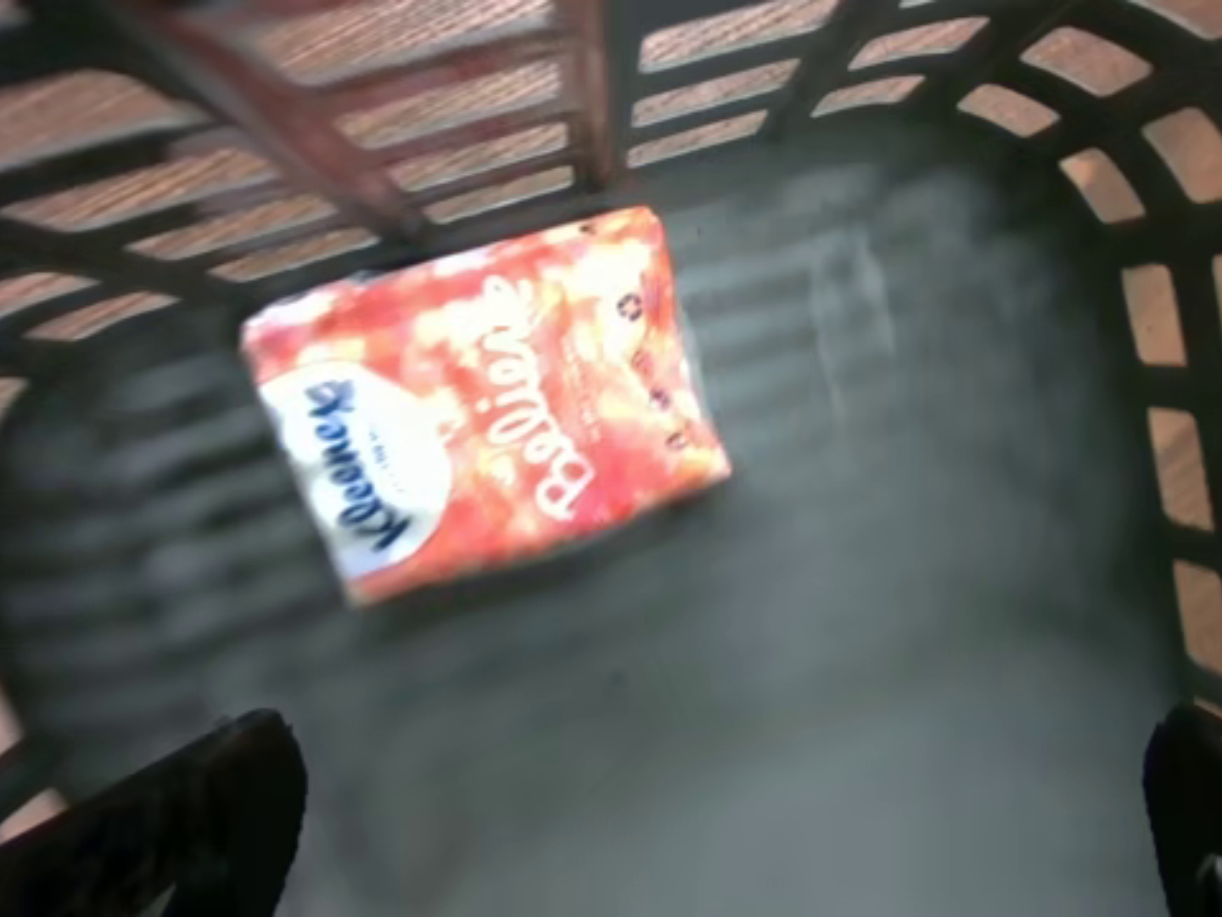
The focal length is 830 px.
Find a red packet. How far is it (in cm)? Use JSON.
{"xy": [474, 380], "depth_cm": 14.1}
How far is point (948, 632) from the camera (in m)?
0.199
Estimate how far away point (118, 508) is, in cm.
15.7
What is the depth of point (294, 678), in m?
0.172
